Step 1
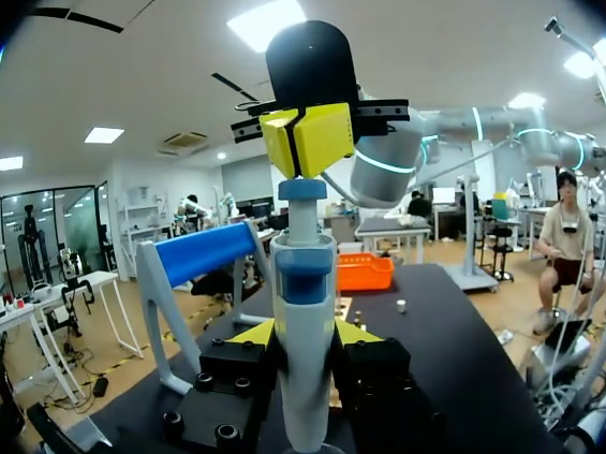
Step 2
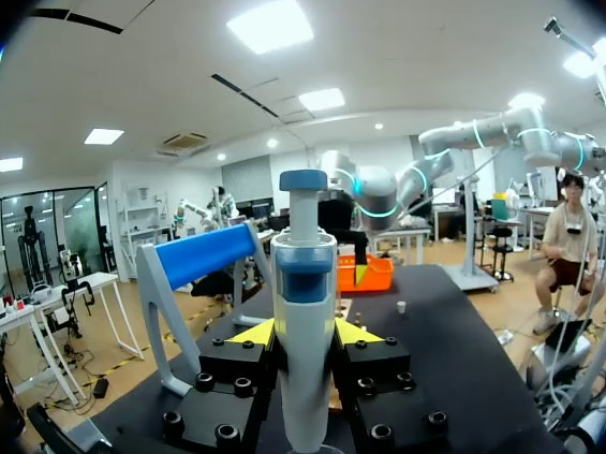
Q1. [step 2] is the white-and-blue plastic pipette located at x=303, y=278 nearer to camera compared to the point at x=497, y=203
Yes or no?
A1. yes

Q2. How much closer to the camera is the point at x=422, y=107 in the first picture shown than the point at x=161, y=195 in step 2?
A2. 114.8 centimeters

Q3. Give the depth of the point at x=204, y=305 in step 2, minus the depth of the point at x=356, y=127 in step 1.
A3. 236.4 centimeters

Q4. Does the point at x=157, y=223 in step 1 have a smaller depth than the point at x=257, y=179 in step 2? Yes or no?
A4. yes

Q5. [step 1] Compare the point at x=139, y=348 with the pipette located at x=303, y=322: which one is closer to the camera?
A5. the pipette located at x=303, y=322

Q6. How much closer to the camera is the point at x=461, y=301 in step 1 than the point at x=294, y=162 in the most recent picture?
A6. 533.6 centimeters

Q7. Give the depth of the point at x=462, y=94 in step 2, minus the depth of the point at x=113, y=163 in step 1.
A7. -72.9 centimeters

